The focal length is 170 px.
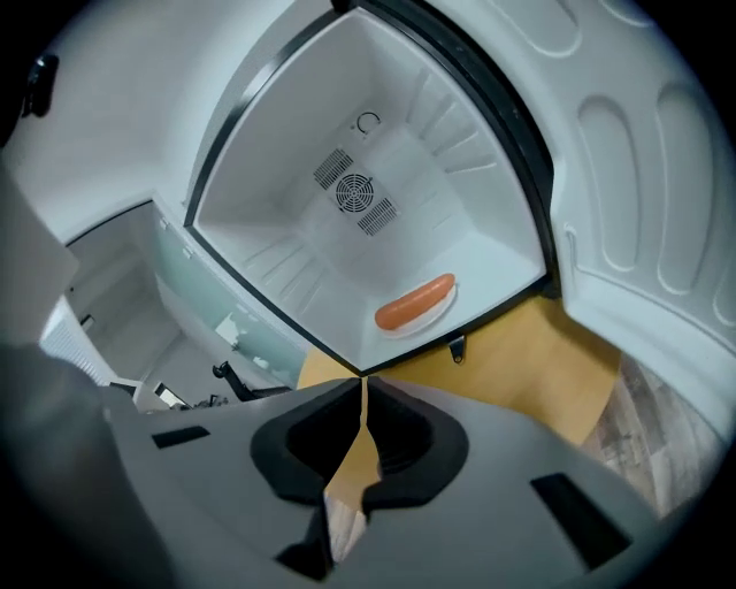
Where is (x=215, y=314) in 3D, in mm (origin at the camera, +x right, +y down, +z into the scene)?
(-1498, 218, 1384)

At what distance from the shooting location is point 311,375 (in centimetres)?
57.4

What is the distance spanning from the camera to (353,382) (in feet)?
0.32

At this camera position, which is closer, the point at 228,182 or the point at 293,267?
the point at 228,182

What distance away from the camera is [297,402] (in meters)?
0.07

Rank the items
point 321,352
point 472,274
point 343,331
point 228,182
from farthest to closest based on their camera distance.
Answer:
1. point 321,352
2. point 343,331
3. point 472,274
4. point 228,182

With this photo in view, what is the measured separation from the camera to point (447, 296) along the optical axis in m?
0.29

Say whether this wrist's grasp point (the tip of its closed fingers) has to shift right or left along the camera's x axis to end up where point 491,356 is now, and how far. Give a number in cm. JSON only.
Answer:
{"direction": "right", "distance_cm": 19.6}

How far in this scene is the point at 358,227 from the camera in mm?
391

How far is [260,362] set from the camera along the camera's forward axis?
5.639 feet

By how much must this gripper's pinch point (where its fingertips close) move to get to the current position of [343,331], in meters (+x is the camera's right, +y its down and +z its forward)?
(-0.044, 0.030, 0.252)

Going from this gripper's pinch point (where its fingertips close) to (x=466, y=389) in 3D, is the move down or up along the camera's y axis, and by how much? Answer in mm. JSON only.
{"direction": "down", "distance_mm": 91}

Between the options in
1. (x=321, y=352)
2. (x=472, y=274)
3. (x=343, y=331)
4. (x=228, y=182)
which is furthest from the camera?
(x=321, y=352)

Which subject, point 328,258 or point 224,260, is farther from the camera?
point 328,258

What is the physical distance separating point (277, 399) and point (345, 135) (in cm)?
43.0

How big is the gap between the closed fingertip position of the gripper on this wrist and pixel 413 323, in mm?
225

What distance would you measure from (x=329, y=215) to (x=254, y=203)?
16.6cm

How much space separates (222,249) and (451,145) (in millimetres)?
383

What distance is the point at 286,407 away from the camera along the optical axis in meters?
0.06

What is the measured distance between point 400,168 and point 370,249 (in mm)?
193

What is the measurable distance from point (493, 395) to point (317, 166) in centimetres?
51.8

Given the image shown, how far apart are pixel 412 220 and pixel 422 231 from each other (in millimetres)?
37

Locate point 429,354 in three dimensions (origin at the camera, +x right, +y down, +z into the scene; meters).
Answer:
(0.117, 0.118, 0.308)

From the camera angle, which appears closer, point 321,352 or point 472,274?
point 472,274

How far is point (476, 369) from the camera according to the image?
227mm

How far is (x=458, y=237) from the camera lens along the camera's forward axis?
377 mm

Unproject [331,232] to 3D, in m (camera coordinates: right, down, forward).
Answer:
(-0.086, -0.144, 0.402)
